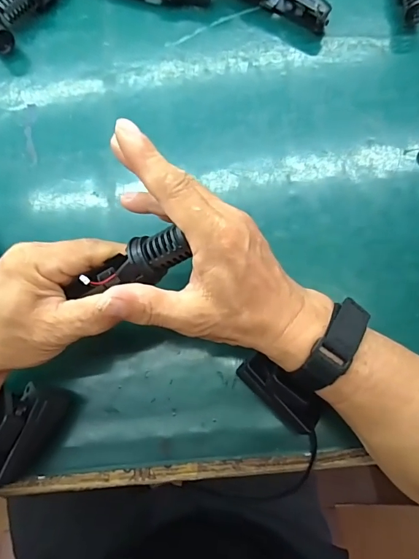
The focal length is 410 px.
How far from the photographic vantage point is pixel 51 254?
268 mm

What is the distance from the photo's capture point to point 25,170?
39.2 cm

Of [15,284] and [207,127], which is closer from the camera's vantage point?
[15,284]

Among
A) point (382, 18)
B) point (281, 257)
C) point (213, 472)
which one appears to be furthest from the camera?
point (382, 18)

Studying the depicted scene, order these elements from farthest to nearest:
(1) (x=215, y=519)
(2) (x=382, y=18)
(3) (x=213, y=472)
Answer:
(1) (x=215, y=519) → (2) (x=382, y=18) → (3) (x=213, y=472)

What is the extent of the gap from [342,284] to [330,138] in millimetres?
137

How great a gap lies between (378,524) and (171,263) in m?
0.768

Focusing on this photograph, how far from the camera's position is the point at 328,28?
15.98 inches

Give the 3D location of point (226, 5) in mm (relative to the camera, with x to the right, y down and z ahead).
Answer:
(18, -270, 418)

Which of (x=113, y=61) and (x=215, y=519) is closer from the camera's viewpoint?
(x=113, y=61)

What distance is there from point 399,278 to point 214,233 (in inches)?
7.60

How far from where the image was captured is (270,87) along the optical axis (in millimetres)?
396

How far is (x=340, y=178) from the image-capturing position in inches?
14.60

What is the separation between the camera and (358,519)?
78.0 centimetres

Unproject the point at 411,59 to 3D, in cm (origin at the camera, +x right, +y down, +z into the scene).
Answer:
(19.2, -20.8, 39.1)

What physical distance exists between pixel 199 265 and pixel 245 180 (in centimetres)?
15.8

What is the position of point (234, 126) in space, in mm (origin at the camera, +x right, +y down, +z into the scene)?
(24, -143, 391)

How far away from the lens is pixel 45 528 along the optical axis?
1.663 ft

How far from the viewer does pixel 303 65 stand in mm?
399

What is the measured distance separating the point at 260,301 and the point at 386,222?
0.557ft

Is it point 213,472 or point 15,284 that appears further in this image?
point 213,472

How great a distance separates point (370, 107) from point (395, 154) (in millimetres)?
53

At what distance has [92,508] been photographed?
50.8 centimetres
